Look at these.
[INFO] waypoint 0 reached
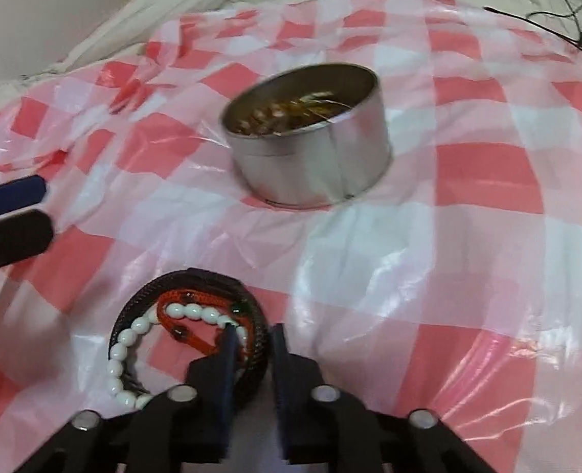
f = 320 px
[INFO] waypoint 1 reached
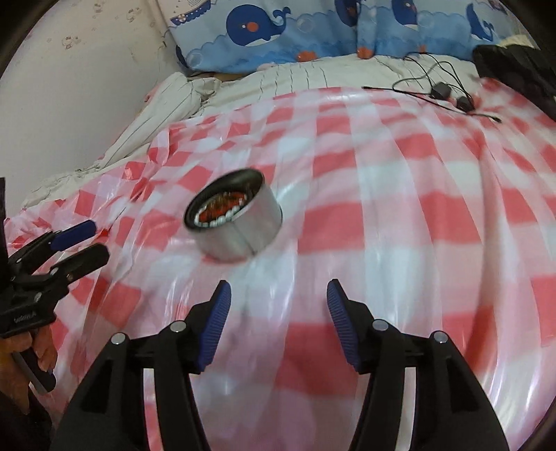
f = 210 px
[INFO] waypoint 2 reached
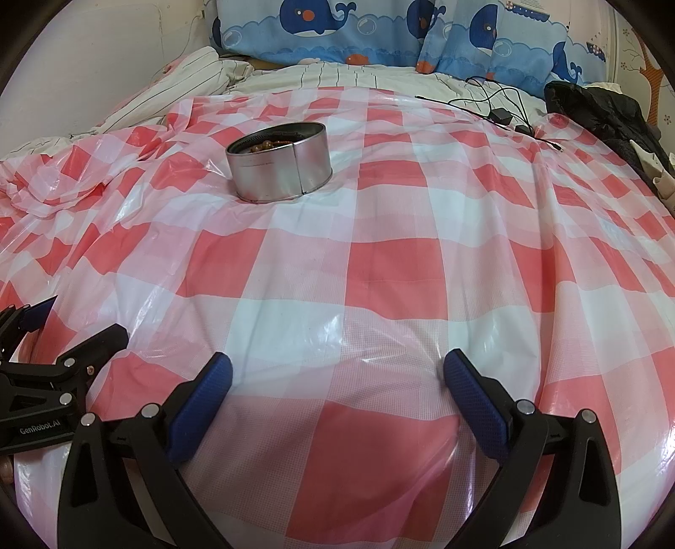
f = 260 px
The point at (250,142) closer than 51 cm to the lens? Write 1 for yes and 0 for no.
1
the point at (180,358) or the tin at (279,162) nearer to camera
The point at (180,358) is in front.
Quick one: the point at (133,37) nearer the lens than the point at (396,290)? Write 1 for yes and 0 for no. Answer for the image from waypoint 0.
0
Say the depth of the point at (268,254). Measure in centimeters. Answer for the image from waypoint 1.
That's 19.1 cm.
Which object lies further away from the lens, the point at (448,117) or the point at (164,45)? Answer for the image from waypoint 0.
The point at (164,45).
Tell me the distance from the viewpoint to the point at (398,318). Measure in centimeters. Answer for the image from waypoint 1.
Its depth is about 11.7 cm.
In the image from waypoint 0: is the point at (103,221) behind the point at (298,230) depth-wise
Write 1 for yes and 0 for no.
1
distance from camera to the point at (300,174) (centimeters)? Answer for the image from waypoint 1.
The camera is 25.9 cm from the point at (300,174).
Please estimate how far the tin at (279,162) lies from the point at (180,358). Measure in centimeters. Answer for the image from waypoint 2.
That's roughly 16.0 cm.
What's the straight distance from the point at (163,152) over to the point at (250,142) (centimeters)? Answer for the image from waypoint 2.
roughly 18.7 cm
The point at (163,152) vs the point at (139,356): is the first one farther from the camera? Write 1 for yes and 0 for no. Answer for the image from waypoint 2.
1
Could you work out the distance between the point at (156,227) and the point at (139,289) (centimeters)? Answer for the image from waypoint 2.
Around 6.1 cm.
